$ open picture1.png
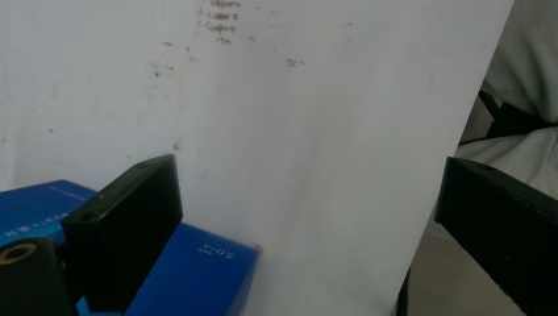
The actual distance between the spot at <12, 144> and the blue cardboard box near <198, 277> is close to 28.9 cm.
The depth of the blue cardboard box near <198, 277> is 23.1 cm.
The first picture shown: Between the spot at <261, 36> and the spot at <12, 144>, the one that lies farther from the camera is the spot at <12, 144>.
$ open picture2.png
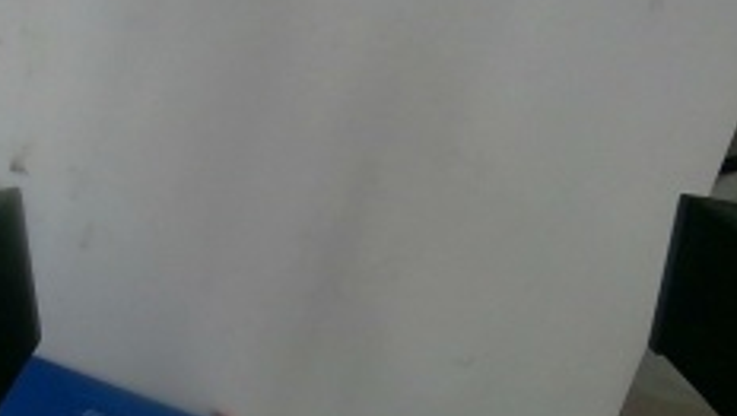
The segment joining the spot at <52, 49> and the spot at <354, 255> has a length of 14.5 cm.
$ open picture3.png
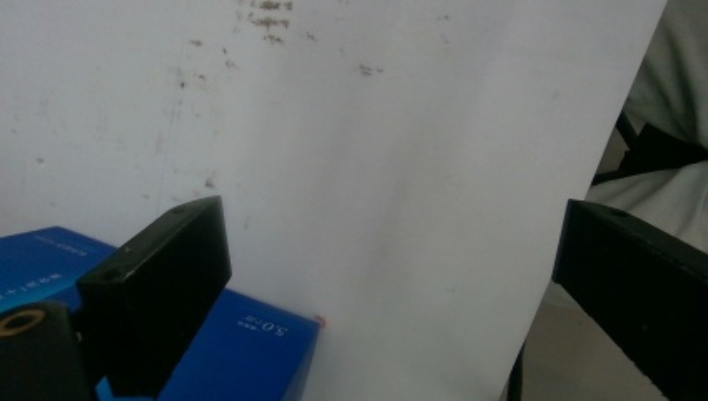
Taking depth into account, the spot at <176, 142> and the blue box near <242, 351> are 16.2 cm apart.
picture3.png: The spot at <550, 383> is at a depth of 93.6 cm.
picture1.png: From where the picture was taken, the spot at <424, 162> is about 25.7 cm away.
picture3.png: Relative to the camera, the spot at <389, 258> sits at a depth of 26.3 cm.
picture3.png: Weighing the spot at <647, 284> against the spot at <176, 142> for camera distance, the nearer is the spot at <647, 284>.
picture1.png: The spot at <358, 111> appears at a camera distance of 26.0 cm.
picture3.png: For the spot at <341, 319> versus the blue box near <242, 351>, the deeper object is the spot at <341, 319>.
